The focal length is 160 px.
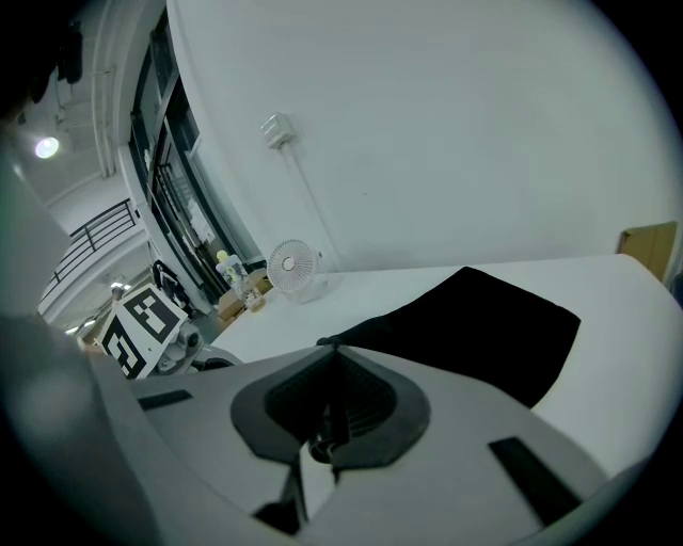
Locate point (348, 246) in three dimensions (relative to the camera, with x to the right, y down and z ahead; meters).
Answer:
(0.032, -0.073, 0.545)

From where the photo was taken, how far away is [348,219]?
49.2 cm

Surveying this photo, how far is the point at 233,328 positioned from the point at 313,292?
0.354 metres

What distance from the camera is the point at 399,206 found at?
15.85 inches

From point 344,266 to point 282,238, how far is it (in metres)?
0.287

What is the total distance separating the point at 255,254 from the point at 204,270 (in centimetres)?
146.6

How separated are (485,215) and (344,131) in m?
0.428

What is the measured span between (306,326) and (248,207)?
1.913 feet

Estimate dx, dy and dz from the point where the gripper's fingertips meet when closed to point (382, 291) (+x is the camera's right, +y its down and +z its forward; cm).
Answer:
(11.0, 0.2, 26.3)

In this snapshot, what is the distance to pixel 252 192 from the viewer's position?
1.921 ft

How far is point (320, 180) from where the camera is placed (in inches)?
18.17

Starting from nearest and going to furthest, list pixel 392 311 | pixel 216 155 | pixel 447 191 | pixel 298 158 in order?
pixel 392 311, pixel 447 191, pixel 298 158, pixel 216 155

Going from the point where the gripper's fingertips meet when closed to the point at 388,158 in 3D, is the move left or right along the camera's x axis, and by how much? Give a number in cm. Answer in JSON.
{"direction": "right", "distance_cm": 13.3}

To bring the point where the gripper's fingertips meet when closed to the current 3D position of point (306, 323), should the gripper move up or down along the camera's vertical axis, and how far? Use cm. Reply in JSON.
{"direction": "down", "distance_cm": 8.4}

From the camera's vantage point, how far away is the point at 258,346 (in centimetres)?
37.7

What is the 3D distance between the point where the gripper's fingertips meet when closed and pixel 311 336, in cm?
25.9

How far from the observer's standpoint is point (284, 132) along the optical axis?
0.388 meters

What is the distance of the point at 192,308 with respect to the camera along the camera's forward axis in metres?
2.945

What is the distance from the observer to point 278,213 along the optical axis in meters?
0.593

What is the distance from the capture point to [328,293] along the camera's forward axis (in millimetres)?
460

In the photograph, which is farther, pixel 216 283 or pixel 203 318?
pixel 203 318

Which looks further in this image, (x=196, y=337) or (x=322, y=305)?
(x=322, y=305)

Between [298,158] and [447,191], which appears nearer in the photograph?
[447,191]

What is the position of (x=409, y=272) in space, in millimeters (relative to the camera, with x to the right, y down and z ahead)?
(177, 10, 386)

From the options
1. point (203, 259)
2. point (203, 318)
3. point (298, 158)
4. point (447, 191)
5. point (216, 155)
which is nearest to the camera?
point (447, 191)

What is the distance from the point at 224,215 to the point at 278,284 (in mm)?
1447

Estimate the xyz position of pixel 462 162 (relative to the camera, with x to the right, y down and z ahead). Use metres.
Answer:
(0.290, -0.248, 0.283)
